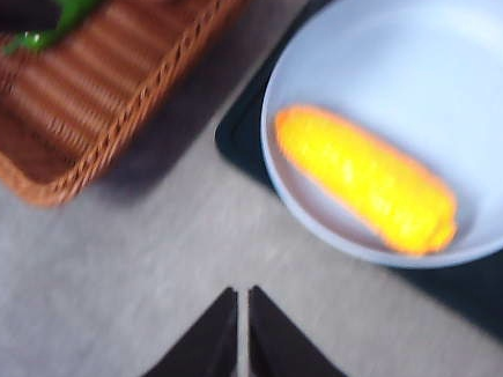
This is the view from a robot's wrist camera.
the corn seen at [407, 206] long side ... 13.3 centimeters
